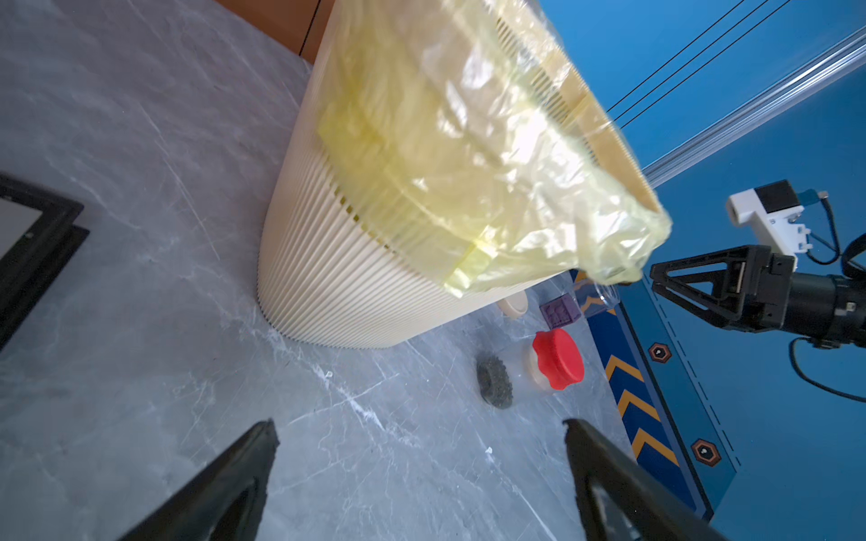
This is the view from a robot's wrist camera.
(1) Question for the scene: gripper goes 490 millimetres ahead in its facing direction — is the red lid at 560,361 still beyond it?
Solution: No.
(2) Would a move to the left bring the gripper in line with the red lid at 560,361?
Solution: No.
